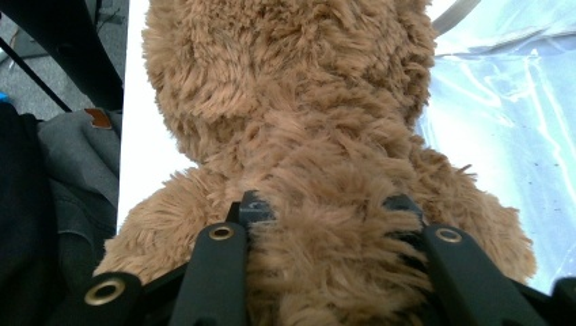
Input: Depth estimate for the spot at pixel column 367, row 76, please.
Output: Looks like 96 mm.
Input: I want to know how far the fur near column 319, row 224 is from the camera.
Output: Around 76 mm.
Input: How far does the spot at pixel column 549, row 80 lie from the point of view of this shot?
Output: The spot at pixel column 549, row 80 sits about 215 mm away.
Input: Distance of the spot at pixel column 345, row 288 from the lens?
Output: The spot at pixel column 345, row 288 sits about 67 mm away.
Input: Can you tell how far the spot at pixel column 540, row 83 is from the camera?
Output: Approximately 214 mm.
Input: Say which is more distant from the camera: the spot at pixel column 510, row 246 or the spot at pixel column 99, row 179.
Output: The spot at pixel column 99, row 179 is more distant.
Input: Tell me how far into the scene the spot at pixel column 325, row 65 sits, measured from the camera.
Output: Close to 93 mm.
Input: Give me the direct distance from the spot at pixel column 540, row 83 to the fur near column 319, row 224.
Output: My estimate is 236 mm.
